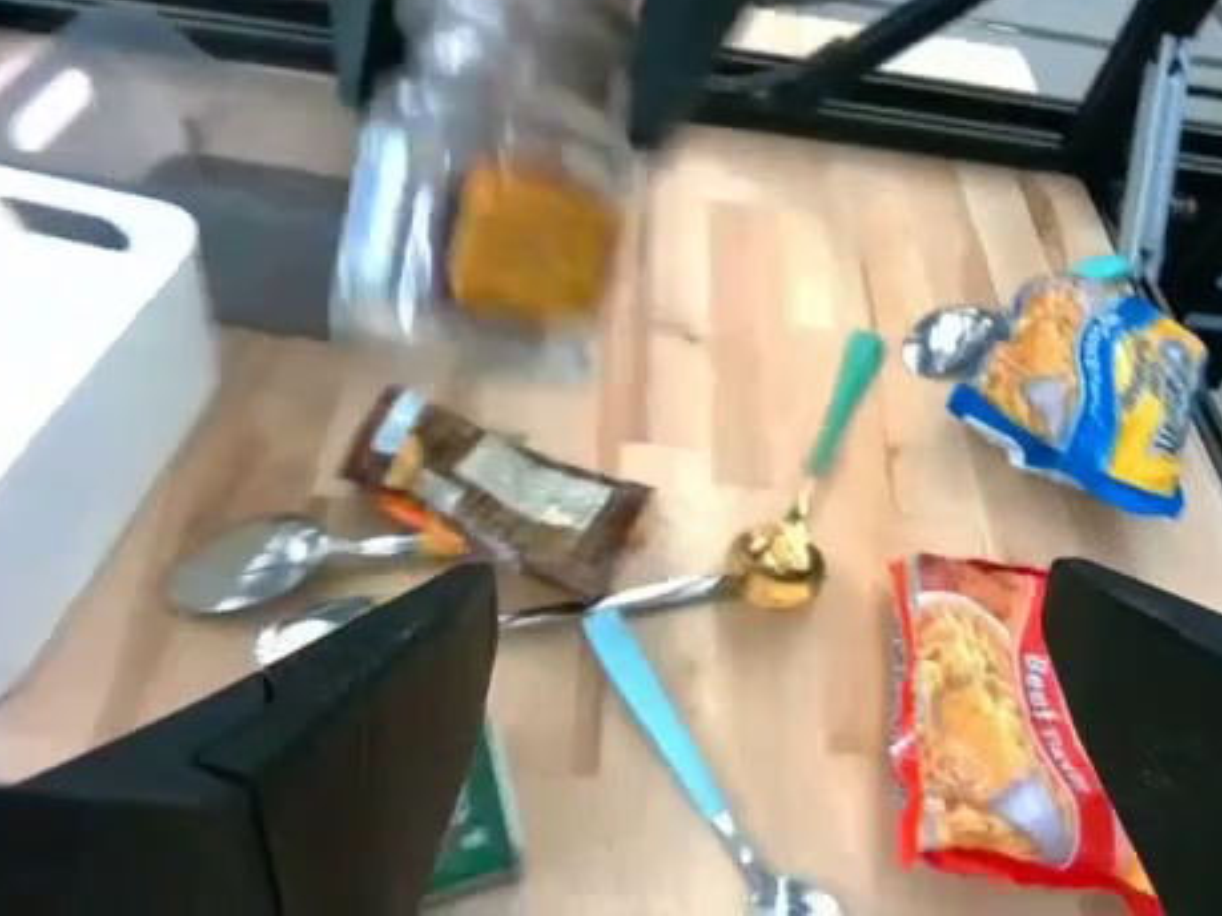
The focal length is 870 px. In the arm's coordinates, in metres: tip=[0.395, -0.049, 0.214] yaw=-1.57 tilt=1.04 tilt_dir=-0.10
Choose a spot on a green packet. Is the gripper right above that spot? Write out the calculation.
Green packet: pixel (480, 848)
Spot straight below the gripper: below the picture
Offset right in the picture ≈ -0.048 m
Offset up in the picture ≈ 0.016 m
Picture right, in the arm's axes = (cos(yaw), sin(yaw)) = (cos(-1.57), sin(-1.57)) = (0.001, -1.000)
Picture up, in the arm's axes = (-sin(yaw), cos(yaw)) = (1.000, 0.001)
Move = offset right × picture right + offset up × picture up = -0.048 × (0.001, -1.000) + 0.016 × (1.000, 0.001) = (0.016, 0.048) m
Target = tip + move = (0.395, -0.049) + (0.016, 0.048) = (0.411, -0.001) m
Distance to move = √(0.016² + 0.048²) = 0.051 m
Lined up (within 0.02 m)? 0.051 ≥ 0.02, so no
